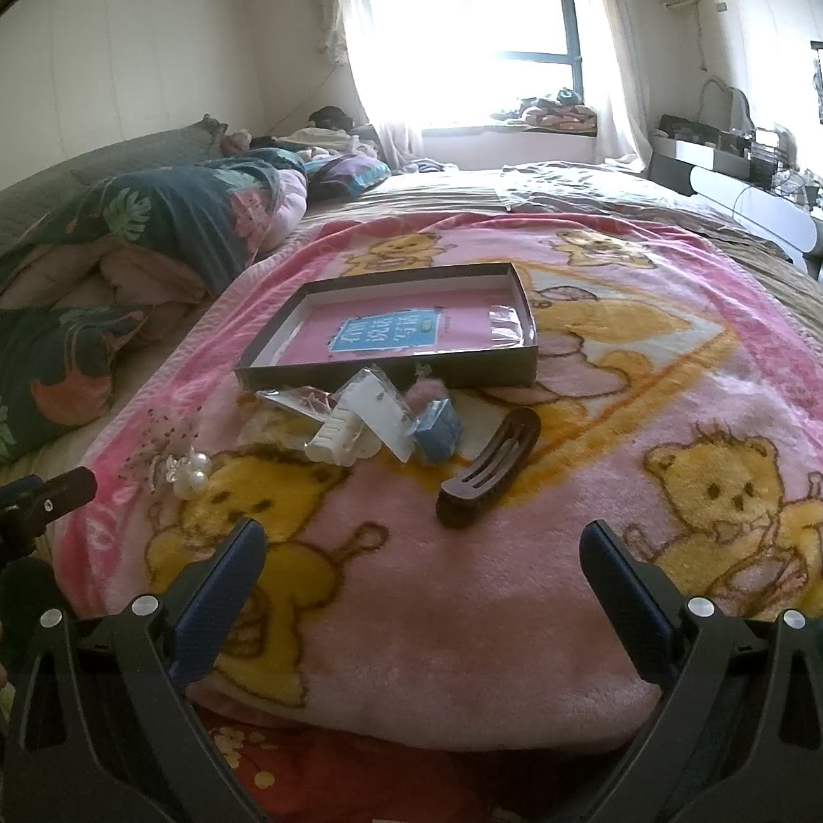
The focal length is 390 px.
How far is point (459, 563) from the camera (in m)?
0.223
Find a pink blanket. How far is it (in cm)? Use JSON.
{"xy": [490, 633], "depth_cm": 19.3}
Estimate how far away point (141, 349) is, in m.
0.588
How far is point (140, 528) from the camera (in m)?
0.272
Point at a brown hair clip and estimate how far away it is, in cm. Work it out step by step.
Pixel: (488, 466)
Edges: (476, 456), (508, 486)
Apparent size = sqrt((508 - 476)**2 + (486 - 456)**2) = 44 px
True size ~ 3.1 cm
Depth = focal length * true size / apparent size = 390 * 3.1 / 44 = 27.5 cm
